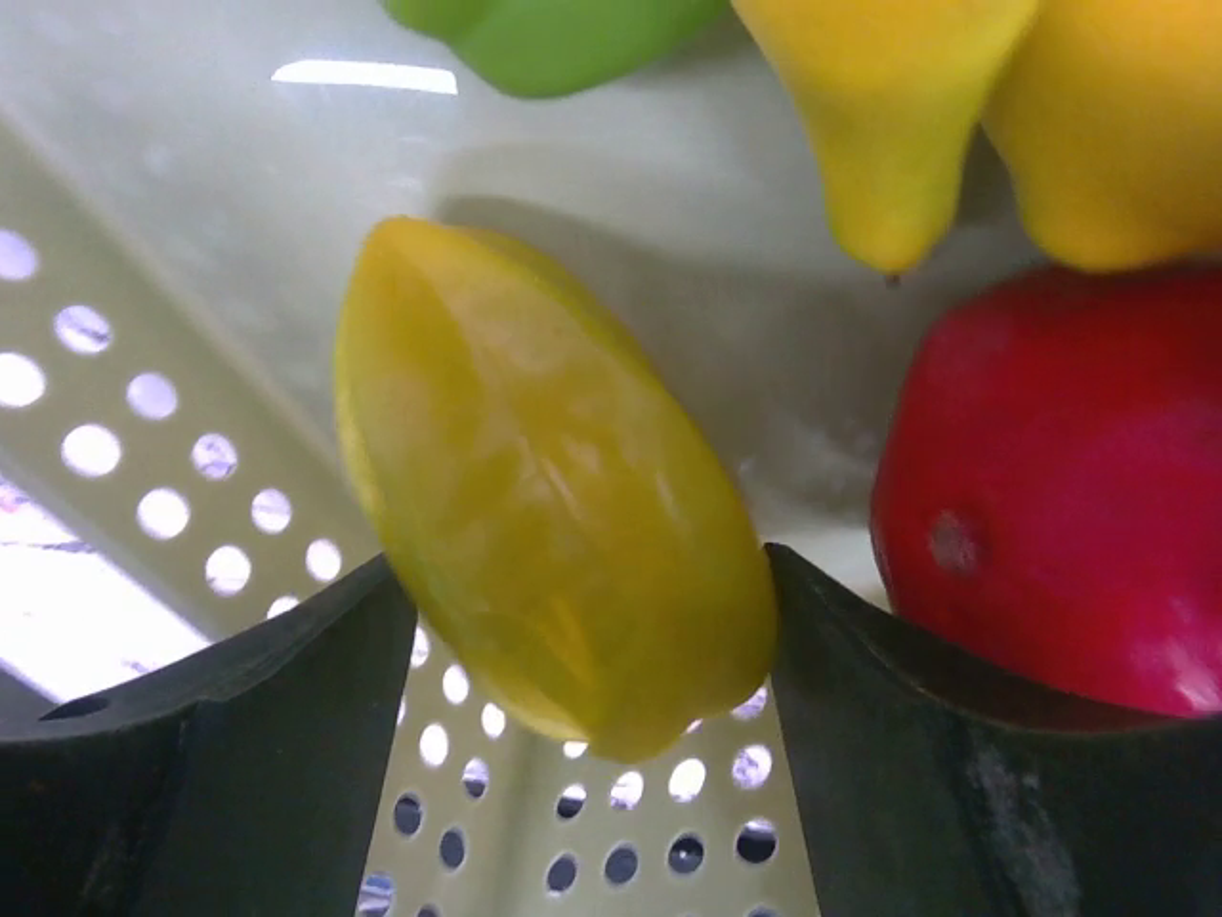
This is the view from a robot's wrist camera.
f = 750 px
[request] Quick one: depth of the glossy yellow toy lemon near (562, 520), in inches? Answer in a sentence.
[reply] In this image, the depth of the glossy yellow toy lemon near (562, 520) is roughly 3.9 inches.
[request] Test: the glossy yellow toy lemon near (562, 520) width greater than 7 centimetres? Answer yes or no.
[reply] No.
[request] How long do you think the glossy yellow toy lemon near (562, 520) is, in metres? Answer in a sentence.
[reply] In the real world, the longest dimension of the glossy yellow toy lemon near (562, 520) is about 0.084 metres.
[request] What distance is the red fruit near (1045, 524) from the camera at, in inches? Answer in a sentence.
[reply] From the lens, the red fruit near (1045, 524) is about 3.3 inches away.
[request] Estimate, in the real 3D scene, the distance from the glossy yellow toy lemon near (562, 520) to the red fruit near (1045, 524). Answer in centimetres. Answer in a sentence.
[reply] distance from the glossy yellow toy lemon near (562, 520) to the red fruit near (1045, 524) is roughly 5.7 centimetres
